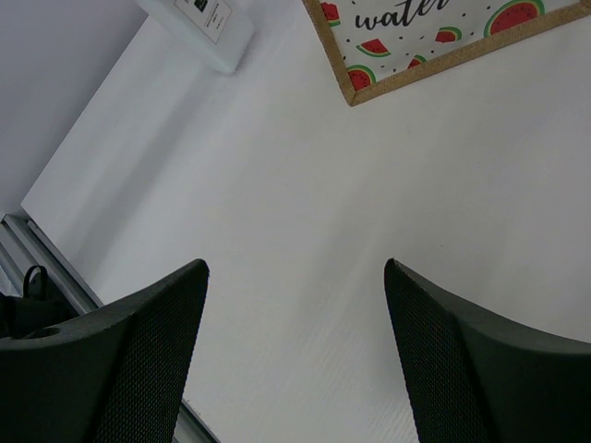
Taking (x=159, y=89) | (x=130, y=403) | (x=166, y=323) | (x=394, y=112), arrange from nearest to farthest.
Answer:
(x=130, y=403), (x=166, y=323), (x=394, y=112), (x=159, y=89)

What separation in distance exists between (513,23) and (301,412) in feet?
1.24

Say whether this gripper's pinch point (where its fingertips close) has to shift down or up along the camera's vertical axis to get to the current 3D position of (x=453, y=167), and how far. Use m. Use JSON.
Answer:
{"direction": "up", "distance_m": 0.067}

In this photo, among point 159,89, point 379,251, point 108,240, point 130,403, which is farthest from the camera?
point 159,89

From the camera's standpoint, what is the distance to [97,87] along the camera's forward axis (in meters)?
0.68

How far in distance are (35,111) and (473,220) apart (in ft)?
2.33

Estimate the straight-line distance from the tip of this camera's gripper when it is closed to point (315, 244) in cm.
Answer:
20.3

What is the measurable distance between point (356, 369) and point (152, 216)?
327mm

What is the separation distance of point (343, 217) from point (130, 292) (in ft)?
0.93

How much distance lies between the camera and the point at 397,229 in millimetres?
320

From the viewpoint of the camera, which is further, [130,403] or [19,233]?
[19,233]

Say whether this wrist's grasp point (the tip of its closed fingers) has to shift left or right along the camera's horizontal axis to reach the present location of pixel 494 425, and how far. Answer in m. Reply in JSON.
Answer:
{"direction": "right", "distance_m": 0.040}

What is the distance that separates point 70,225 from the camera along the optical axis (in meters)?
0.56

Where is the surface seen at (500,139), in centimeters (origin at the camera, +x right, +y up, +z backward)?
(17.1, 7.2, -30.6)

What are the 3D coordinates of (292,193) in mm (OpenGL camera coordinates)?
(-8, 33, -384)

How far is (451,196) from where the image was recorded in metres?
0.31

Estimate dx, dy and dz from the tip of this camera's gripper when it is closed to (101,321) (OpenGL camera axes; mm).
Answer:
(-45, -6, 67)

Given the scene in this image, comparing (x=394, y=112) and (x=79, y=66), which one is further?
(x=79, y=66)

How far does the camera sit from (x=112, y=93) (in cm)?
63.7

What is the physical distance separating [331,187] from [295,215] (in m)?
0.05

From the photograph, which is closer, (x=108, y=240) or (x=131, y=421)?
(x=131, y=421)

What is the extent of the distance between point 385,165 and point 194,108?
305mm

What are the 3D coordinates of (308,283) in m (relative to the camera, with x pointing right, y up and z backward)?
(0.009, -0.056, -0.341)

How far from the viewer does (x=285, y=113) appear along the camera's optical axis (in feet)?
1.41

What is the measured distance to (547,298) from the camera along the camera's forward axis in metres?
0.25

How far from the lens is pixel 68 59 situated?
2.058 ft

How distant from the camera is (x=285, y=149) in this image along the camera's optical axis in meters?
0.41
